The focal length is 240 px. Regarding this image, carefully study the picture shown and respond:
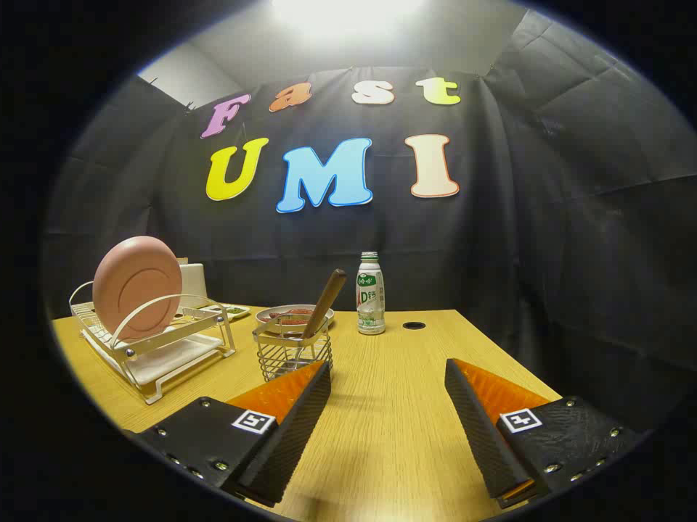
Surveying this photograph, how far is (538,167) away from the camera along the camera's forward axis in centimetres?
50.5

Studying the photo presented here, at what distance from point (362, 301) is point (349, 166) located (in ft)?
1.865

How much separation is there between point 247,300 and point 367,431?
752 millimetres

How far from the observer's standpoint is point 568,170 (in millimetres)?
377

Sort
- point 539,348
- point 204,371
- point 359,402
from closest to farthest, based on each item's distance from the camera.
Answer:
point 359,402 < point 204,371 < point 539,348

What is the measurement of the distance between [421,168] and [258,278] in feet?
2.353

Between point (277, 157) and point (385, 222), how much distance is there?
53.6 cm

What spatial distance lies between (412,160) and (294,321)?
27.27 inches

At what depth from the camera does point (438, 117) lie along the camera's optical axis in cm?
73.9

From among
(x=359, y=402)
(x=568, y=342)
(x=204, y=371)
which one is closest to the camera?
(x=359, y=402)

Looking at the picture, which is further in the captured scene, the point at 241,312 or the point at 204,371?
the point at 241,312

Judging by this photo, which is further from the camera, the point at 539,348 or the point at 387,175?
the point at 387,175

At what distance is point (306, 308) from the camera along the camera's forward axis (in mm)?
656

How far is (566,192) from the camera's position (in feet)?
1.324

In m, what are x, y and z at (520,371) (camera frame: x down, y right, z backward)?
(0.169, 0.217, -0.218)

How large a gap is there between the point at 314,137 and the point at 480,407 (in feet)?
3.300

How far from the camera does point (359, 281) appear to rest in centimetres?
49.3

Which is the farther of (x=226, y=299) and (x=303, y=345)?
(x=226, y=299)

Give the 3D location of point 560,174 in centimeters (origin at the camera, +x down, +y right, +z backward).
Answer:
(-29.2, 55.9, -41.3)

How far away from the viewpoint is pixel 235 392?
0.738 feet

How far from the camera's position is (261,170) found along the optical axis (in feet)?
2.778

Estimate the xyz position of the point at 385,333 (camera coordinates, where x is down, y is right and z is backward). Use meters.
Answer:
(0.177, 0.076, -0.481)

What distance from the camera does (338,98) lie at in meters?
0.831
